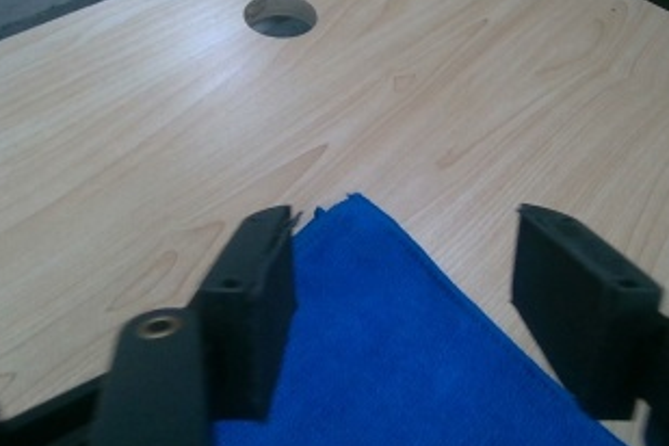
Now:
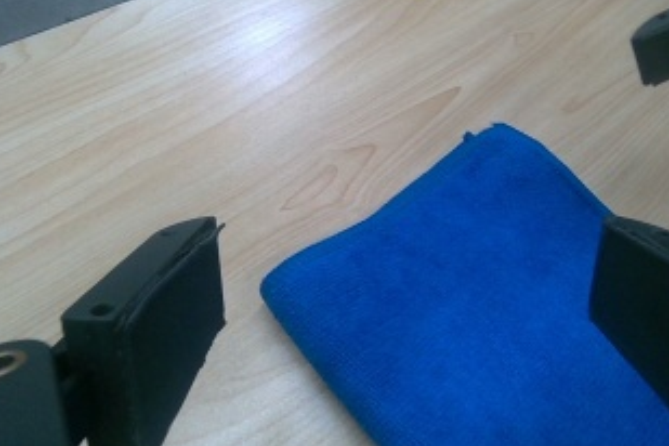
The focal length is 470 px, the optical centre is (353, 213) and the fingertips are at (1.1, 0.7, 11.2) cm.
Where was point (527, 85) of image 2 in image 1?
[401, 137]
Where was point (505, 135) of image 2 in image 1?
[357, 209]
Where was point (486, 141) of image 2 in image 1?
[335, 218]
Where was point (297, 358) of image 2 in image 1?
out of view
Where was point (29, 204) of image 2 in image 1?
out of view
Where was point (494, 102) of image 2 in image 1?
[363, 160]
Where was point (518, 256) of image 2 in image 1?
[364, 352]
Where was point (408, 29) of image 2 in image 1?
[278, 76]
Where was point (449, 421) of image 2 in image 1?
out of view
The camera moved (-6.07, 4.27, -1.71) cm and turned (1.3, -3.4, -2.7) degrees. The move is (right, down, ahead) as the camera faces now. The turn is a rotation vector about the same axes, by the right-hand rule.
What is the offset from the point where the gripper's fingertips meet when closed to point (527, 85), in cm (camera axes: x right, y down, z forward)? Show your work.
Same point in image 1: (401, 137)
Lens distortion: small
Without the rotation = (401, 137) rotated by (-1.3, 3.4, 2.7) degrees = (432, 150)
Parallax in x = 432 - 527 = -95 px
Pixels from centre = 432 - 353 = 79 px
Depth = (focal length * move right - pixels from centre * move ahead) / parallax = (470 * (-6.07) - 79 * (-1.71)) / (-95) = (-2852.9 - (-135.09)) / (-95) = -2717.81 / (-95) = 28.6 cm
Right of the camera = (x - centre x) * depth / focal length = (527 - 353) * 28.6 / 470 = 10.6 cm
Down from the camera = (y - centre y) * depth / focal length = (85 - 213) * 28.6 / 470 = -7.8 cm
From the fingertips = (right, down, depth) - fingertips = (10.6, -7.8, 28.6) - (1.1, 0.7, 11.2) = (9.5, -8.5, 17.4) cm
Between the fingers? no
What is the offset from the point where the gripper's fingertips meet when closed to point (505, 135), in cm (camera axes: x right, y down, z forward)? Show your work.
Same point in image 1: (357, 209)
Lens distortion: small
Without the rotation = (357, 209) rotated by (-1.3, 3.4, 2.7) degrees = (385, 221)
Parallax in x = 385 - 505 = -120 px
Pixels from centre = 385 - 353 = 32 px
Depth = (focal length * move right - pixels from centre * move ahead) / parallax = (470 * (-6.07) - 32 * (-1.71)) / (-120) = (-2852.9 - (-54.72)) / (-120) = -2798.18 / (-120) = 23.3 cm
Right of the camera = (x - centre x) * depth / focal length = (505 - 353) * 23.3 / 470 = 7.5 cm
Down from the camera = (y - centre y) * depth / focal length = (135 - 213) * 23.3 / 470 = -3.9 cm
From the fingertips = (right, down, depth) - fingertips = (7.5, -3.9, 23.3) - (1.1, 0.7, 11.2) = (6.4, -4.6, 12.1) cm
Between the fingers? no
